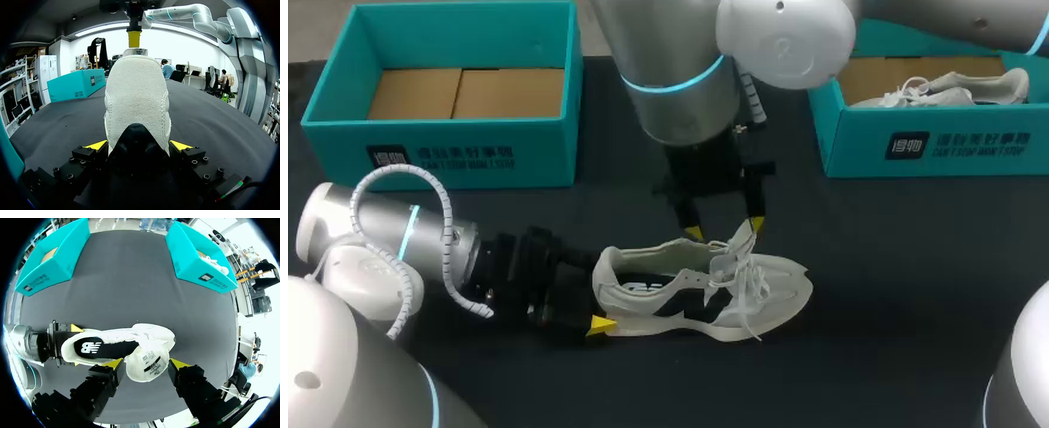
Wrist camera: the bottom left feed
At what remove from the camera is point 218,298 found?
0.392m

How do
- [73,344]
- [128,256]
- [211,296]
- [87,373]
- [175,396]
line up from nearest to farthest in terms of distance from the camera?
1. [73,344]
2. [87,373]
3. [128,256]
4. [175,396]
5. [211,296]

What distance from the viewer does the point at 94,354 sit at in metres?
0.203

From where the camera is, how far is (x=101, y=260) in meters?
0.241

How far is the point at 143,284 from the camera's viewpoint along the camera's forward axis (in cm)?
27.9

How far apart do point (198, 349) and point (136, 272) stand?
1.245ft

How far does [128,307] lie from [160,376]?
0.835 ft

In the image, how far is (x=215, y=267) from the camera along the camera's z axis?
0.204 m

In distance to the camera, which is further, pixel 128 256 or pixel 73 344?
pixel 128 256

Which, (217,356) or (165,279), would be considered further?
(217,356)

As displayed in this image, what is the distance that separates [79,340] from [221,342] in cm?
63.0

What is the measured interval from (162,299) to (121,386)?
0.325m

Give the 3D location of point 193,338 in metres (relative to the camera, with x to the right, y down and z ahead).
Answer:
(0.180, 0.052, 0.324)

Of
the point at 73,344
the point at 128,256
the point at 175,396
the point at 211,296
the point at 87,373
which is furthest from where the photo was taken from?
the point at 211,296

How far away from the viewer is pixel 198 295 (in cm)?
34.2

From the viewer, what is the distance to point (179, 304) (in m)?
0.312

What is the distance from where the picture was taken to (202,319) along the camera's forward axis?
342 mm

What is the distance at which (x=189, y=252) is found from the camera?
20.4cm

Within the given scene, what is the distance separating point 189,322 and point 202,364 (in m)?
0.211

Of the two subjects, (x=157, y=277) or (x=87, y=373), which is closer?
(x=87, y=373)

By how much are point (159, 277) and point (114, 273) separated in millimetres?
156

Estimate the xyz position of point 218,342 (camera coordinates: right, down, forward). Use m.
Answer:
(0.377, 0.089, 0.375)

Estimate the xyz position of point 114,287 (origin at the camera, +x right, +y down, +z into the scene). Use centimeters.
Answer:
(-10.0, -11.9, 25.5)
